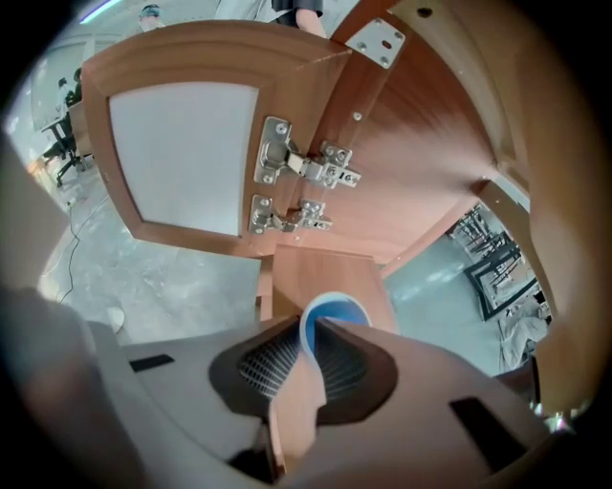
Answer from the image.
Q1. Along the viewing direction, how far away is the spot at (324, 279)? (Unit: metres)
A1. 0.245 m

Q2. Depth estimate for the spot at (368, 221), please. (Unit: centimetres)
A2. 23.3 cm

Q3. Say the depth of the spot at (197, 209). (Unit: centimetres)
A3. 15.8 cm

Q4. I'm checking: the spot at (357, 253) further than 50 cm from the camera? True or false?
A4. false

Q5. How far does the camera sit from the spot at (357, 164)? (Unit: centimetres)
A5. 15.5 cm

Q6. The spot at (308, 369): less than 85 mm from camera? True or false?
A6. false

